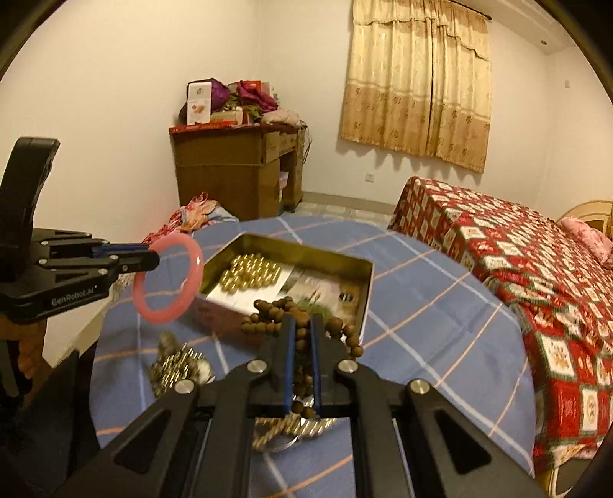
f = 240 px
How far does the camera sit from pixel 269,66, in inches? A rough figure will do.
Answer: roughly 67 in
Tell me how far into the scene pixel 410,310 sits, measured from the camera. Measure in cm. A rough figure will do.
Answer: roughly 29 cm
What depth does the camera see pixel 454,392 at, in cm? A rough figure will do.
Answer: roughly 18 cm
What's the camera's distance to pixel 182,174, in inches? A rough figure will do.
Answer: roughly 50 in
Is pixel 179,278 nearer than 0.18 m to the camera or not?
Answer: no
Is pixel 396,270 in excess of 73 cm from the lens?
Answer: no
